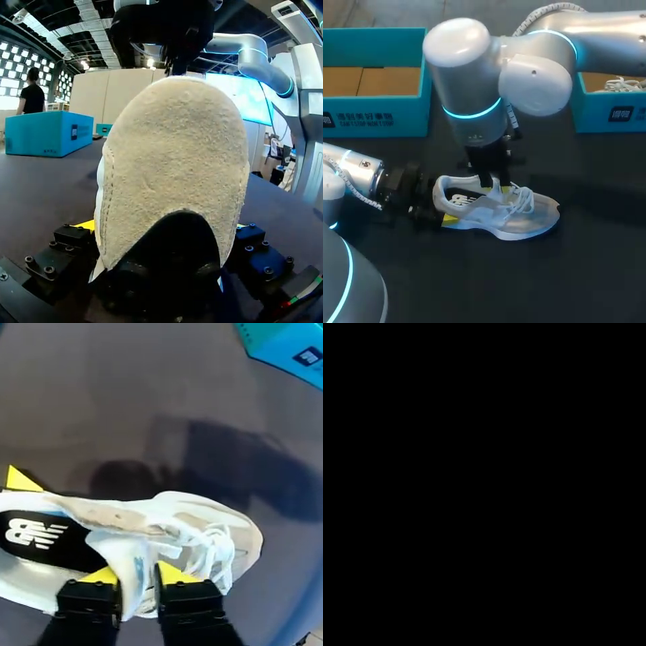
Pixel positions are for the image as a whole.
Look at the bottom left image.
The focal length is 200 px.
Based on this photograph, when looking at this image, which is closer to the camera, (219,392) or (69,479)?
(69,479)

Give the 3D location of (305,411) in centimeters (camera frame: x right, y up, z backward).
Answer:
(29.2, 14.6, -30.6)

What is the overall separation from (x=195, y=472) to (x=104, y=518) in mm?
153

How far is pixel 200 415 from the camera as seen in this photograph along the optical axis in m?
0.234

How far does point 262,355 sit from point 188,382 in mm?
167

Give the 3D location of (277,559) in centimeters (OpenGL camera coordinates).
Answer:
(19.0, -11.6, -26.8)

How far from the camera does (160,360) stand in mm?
223

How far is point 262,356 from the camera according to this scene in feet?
0.857

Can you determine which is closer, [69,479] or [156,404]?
[69,479]

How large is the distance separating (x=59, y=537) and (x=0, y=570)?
0.062 metres

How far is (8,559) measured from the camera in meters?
0.131

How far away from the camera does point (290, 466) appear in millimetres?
280

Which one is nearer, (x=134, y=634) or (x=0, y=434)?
(x=0, y=434)

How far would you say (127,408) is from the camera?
21.0 centimetres

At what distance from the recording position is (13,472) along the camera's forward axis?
140 millimetres

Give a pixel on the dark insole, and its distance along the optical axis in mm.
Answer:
[37,539], 146 mm

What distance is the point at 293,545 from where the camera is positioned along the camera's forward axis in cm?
27.9

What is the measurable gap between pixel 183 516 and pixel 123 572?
53 mm
